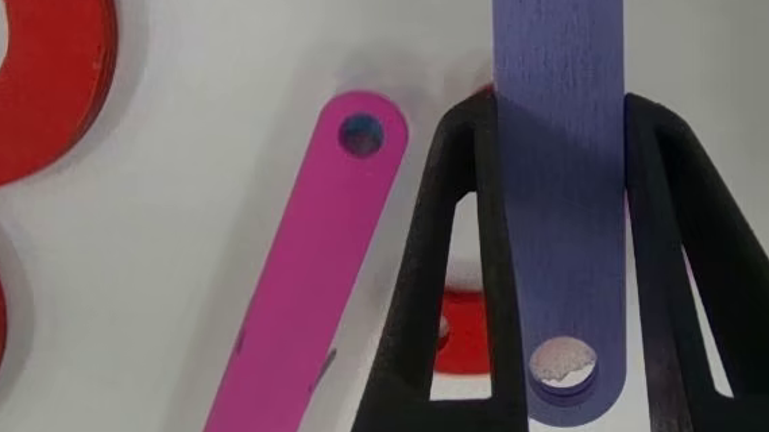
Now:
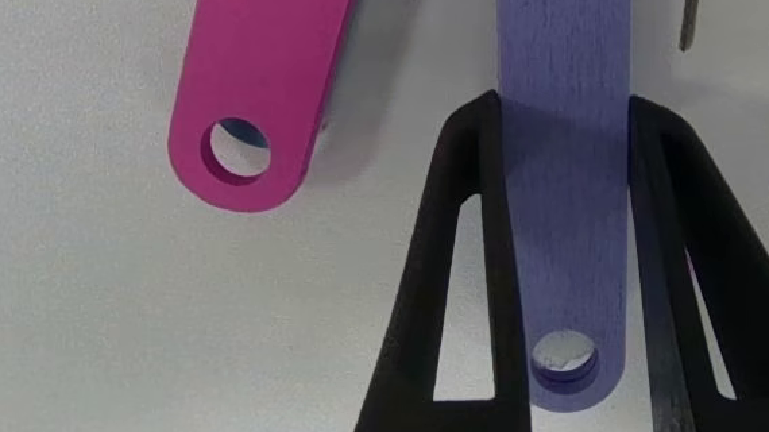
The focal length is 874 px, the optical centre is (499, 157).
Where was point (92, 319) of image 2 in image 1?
out of view
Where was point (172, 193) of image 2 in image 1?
out of view
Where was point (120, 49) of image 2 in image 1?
out of view
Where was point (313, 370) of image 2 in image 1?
out of view
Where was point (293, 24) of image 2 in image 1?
out of view
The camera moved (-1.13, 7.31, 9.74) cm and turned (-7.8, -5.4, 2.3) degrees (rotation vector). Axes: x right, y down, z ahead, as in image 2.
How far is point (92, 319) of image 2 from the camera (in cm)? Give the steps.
Same point in image 1: out of view, so can't triangulate
Depth ≈ 14.2 cm
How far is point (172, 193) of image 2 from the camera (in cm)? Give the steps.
Same point in image 1: out of view, so can't triangulate
Depth ≈ 13.5 cm
